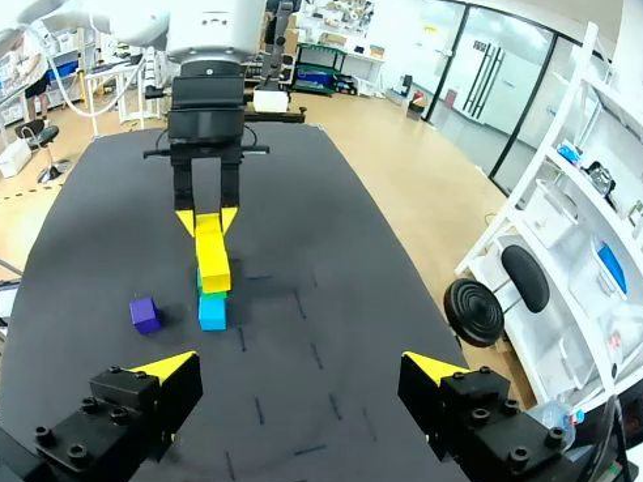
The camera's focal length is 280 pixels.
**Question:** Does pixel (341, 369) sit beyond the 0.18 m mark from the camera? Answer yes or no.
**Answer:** yes

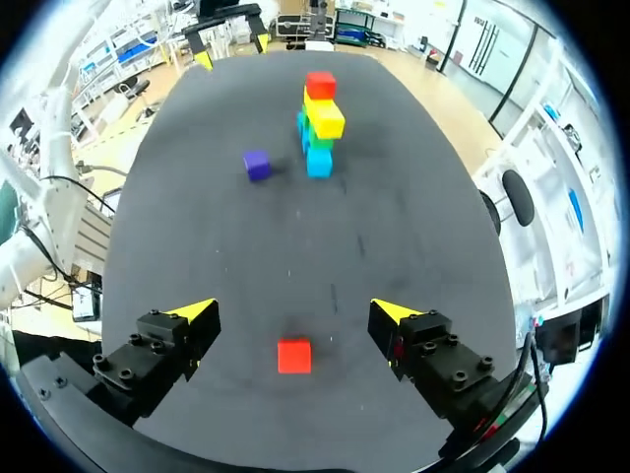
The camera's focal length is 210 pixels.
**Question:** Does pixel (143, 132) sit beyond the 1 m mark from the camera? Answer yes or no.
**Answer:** yes

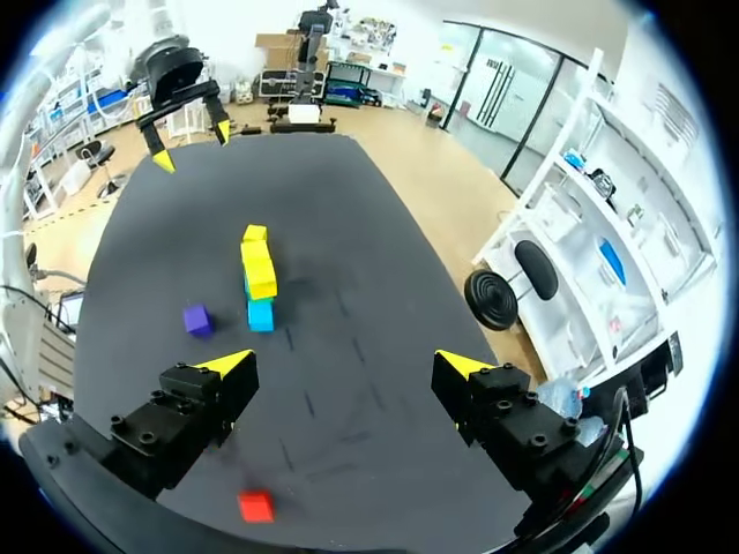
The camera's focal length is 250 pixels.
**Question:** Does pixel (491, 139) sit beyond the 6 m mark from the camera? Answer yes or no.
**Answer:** no

